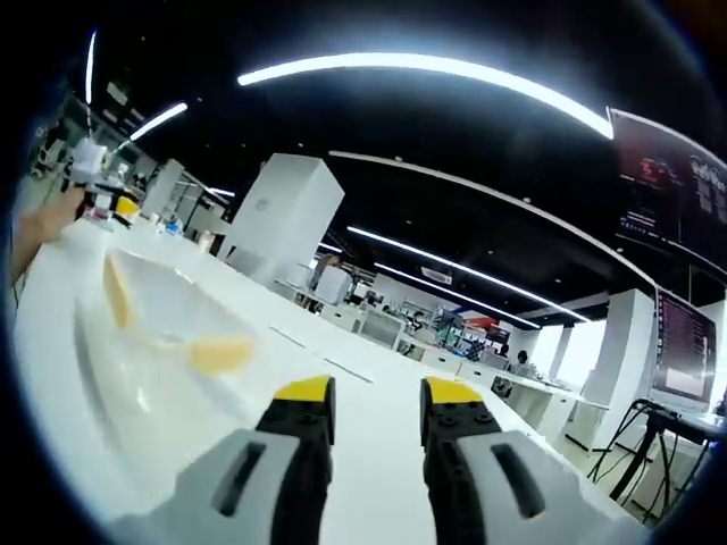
Depth reading at the surface at [343, 248]? Measure in m. Leave out the unit.
5.19
Depth reading at the surface at [406, 72]? Measure in m. Leave out the unit.
1.63
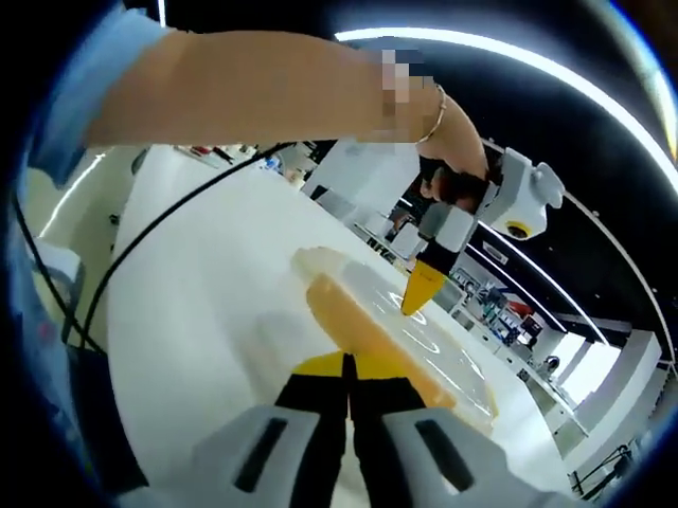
Depth reading at the surface at [355, 174]? Measure in m. Leave out the unit.
3.19
Depth reading at the surface at [360, 173]? Measure in m. Leave out the unit.
3.15
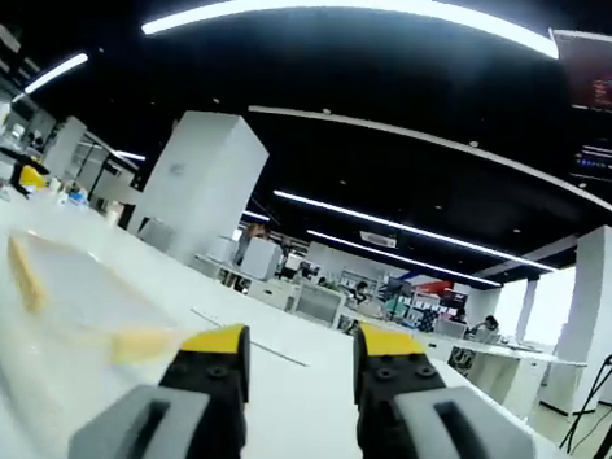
Depth reading at the surface at [350, 217]? Measure in m. Leave out the unit.
5.10
Depth reading at the surface at [468, 34]? Measure in m. Leave out the unit.
1.44
